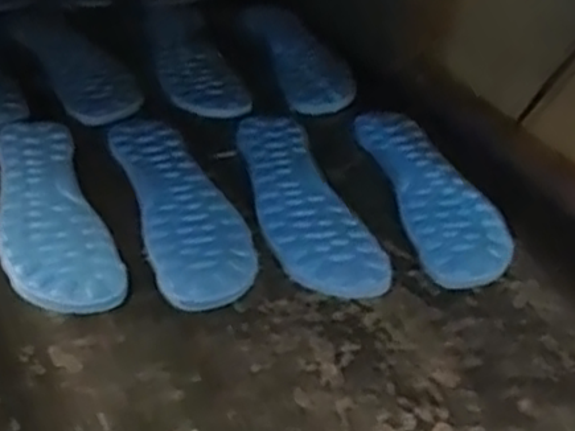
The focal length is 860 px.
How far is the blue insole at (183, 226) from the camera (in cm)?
71.4
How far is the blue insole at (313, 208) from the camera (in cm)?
72.9
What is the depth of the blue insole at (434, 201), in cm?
75.1
